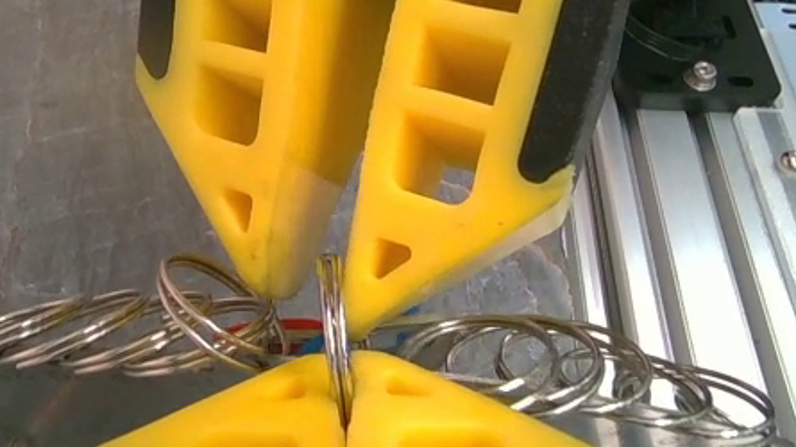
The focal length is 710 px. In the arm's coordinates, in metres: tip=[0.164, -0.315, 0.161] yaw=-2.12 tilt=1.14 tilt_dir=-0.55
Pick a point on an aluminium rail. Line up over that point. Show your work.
Aluminium rail: at (775, 181)
Spot straight below the gripper: (345, 388)
Gap right in the picture: about 0.174 m
Gap up in the picture: about 0.135 m
Picture right, in the arm's axes = (cos(yaw), sin(yaw)) = (cos(-2.12), sin(-2.12)) = (-0.522, -0.853)
Picture up, in the arm's axes = (-sin(yaw), cos(yaw)) = (0.853, -0.522)
Move = gap right * picture right + gap up * picture up = 0.174 * (-0.522, -0.853) + 0.135 * (0.853, -0.522) = (0.024, -0.219) m
Goal = tip + move = (0.164, -0.315) + (0.024, -0.219) = (0.188, -0.534) m
Distance to move = sqrt(0.024^2 + (-0.219)^2) = 0.220 m
Lined up before moving (within 0.02 m)? 0.220 >= 0.02, so no
